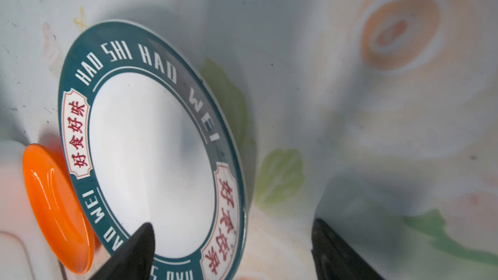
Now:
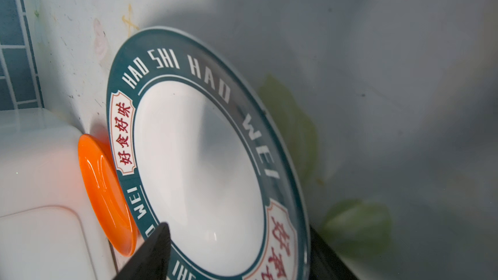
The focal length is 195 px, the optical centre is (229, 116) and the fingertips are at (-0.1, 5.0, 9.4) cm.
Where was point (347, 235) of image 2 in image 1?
[276, 182]
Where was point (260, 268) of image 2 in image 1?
[214, 233]
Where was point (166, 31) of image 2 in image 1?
[117, 23]
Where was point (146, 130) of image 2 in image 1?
[103, 127]
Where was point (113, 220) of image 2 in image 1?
[64, 236]
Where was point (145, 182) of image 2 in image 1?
[103, 183]
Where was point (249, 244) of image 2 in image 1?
[204, 214]
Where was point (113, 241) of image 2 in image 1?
[64, 260]
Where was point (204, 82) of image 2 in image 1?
[154, 69]
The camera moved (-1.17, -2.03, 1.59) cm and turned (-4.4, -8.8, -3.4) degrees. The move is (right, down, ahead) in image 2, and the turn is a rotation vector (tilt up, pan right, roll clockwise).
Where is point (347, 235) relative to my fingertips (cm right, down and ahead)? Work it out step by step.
In image 1: (276, 182)
Lens distortion: small
Without the rotation = (276, 182) rotated by (4.4, 8.8, 3.4) degrees = (304, 172)
Shift in y = 172 - 235 = -63 px
Pixels from centre = 172 - 116 = 56 px
Depth = (focal length * move down - pixels from centre * move ahead) / shift = (195 * (-2.03) - 56 * 1.59) / (-63) = (-395.85 - 89.04) / (-63) = -484.89 / (-63) = 7.7 cm
Right of the camera ≈ 4.7 cm
Down from the camera ≈ 4.4 cm
From the fingertips = (right, down, depth) - fingertips = (4.7, 4.4, 7.7) - (-0.1, 5.0, 9.4) = (4.8, -0.6, -1.7) cm
Would the fingertips close on that exact spot? maybe
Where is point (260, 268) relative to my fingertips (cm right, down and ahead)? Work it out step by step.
In image 1: (214, 233)
Lens distortion: small
Without the rotation = (214, 233) rotated by (4.4, 8.8, 3.4) degrees = (238, 213)
Shift in y = 213 - 268 = -55 px
Pixels from centre = 213 - 116 = 97 px
Depth = (focal length * move down - pixels from centre * move ahead) / shift = (195 * (-2.03) - 97 * 1.59) / (-55) = (-395.85 - 154.23) / (-55) = -550.08 / (-55) = 10.0 cm
Right of the camera ≈ 1.6 cm
Down from the camera ≈ 7.3 cm
From the fingertips = (right, down, depth) - fingertips = (1.6, 7.3, 10.0) - (-0.1, 5.0, 9.4) = (1.7, 2.3, 0.6) cm
Would the fingertips close on that exact spot? no
